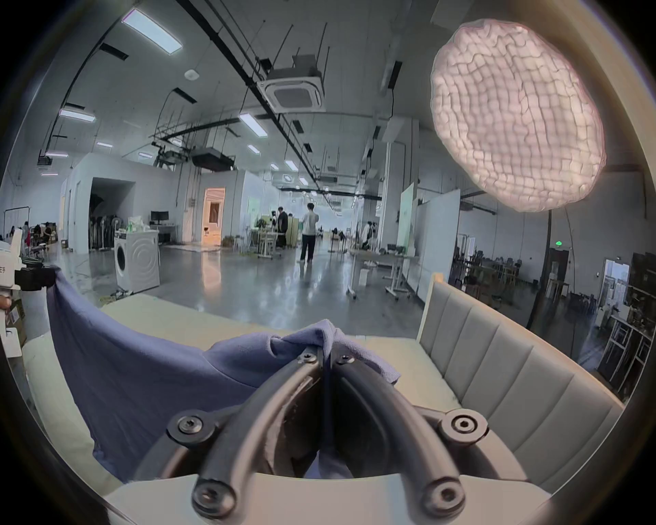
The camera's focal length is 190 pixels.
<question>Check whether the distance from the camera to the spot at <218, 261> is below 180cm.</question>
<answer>no</answer>
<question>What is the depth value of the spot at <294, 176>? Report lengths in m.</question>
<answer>approximately 7.111m</answer>
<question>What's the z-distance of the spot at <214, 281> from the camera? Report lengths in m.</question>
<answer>approximately 2.932m</answer>
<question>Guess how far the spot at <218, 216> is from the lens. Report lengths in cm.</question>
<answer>approximately 657.2cm</answer>
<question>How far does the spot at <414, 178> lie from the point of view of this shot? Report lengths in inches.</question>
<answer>approximately 205.0in</answer>
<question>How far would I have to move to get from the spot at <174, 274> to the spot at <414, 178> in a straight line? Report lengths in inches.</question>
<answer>approximately 259.9in</answer>
